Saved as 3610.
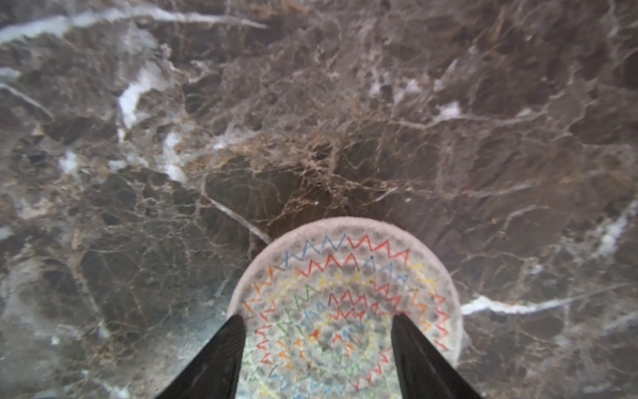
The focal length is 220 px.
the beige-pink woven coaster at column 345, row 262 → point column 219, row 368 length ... 0.06 m
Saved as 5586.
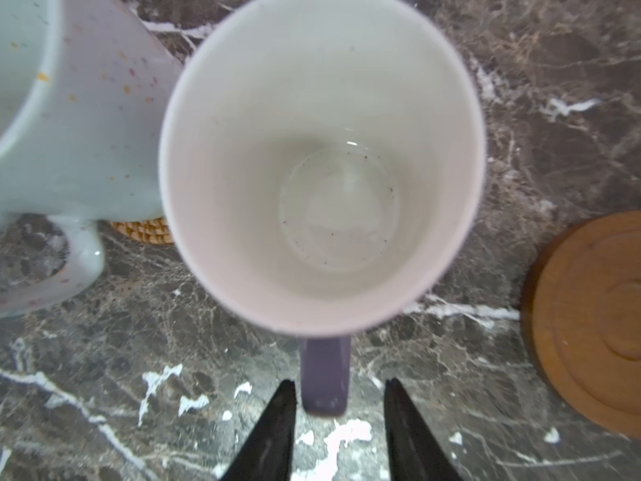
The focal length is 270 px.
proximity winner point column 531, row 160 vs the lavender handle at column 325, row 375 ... the lavender handle at column 325, row 375
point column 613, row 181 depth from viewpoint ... 0.14 m
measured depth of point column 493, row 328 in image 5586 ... 0.15 m
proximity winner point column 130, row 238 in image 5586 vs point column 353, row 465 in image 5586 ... point column 353, row 465 in image 5586
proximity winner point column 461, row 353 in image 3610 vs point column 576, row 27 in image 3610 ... point column 576, row 27 in image 3610
